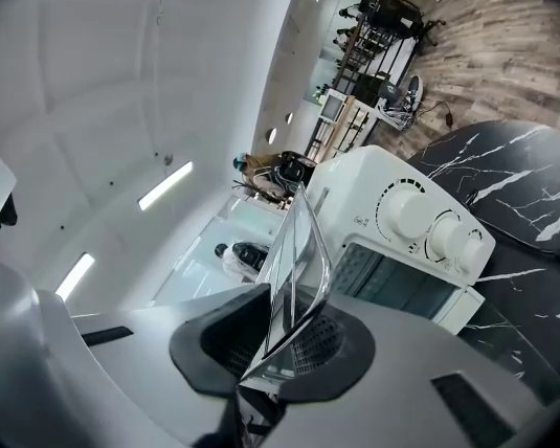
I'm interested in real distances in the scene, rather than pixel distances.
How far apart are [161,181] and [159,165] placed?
98.9 centimetres

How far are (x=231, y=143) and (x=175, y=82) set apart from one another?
1.828 metres

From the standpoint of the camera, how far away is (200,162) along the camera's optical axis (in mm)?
3496

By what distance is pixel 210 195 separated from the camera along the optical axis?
4046mm

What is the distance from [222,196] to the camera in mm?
4109

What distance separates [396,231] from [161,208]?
373.4 cm

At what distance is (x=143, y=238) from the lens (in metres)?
2.614

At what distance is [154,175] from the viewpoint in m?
2.579

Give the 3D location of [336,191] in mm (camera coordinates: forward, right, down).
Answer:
(143, 53, -30)

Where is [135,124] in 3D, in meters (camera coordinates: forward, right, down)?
(1.731, -2.399, -1.609)

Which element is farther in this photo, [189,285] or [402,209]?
[189,285]

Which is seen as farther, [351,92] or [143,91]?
[351,92]

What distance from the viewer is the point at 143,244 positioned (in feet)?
8.649

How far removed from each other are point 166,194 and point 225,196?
1586 mm

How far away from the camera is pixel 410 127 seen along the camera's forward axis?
4.315 feet

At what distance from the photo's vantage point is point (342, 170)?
146mm

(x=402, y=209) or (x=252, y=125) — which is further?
(x=252, y=125)
